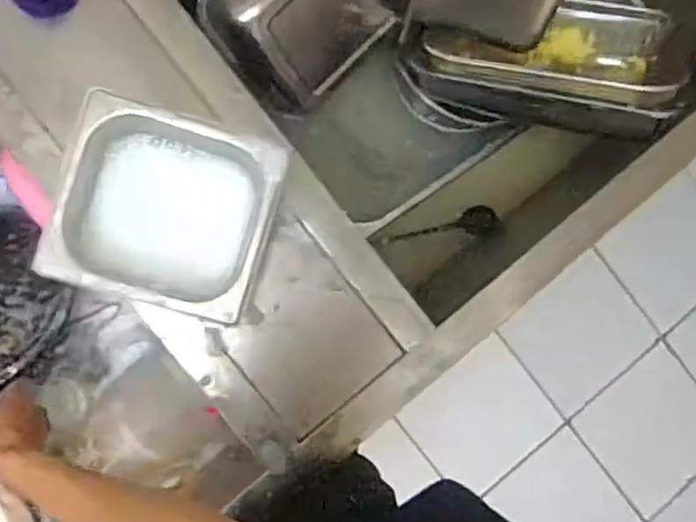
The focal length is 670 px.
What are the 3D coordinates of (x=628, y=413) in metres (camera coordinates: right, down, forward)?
(0.687, 0.376, 1.679)

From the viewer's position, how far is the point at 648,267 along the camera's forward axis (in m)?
1.71

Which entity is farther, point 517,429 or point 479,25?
point 517,429

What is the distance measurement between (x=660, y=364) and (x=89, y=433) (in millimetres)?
1375

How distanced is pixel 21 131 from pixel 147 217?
162 mm

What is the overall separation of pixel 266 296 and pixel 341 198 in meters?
0.23

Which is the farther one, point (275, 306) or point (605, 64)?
point (605, 64)

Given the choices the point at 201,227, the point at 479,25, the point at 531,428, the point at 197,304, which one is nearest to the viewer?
the point at 197,304

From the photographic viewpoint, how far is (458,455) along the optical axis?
1514 mm

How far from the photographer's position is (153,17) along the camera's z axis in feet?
2.20

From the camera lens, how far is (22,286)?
76.8 cm

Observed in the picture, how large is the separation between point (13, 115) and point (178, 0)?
20.2 centimetres

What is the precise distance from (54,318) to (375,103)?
0.47 meters

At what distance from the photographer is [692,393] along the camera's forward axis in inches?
62.83

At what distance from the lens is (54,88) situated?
2.127ft

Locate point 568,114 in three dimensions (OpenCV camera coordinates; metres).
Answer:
(0.255, -0.170, 0.799)

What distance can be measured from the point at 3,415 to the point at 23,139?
0.867ft

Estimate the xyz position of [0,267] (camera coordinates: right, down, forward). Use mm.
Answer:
(-412, 7, 767)

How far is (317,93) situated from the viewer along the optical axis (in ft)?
2.66

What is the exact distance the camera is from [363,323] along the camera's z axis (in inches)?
26.39

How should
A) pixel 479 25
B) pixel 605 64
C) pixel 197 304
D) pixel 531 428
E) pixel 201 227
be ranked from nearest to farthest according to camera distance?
pixel 197 304
pixel 201 227
pixel 479 25
pixel 605 64
pixel 531 428

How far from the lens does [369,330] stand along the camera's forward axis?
0.67 metres

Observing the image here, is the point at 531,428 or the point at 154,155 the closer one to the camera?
the point at 154,155
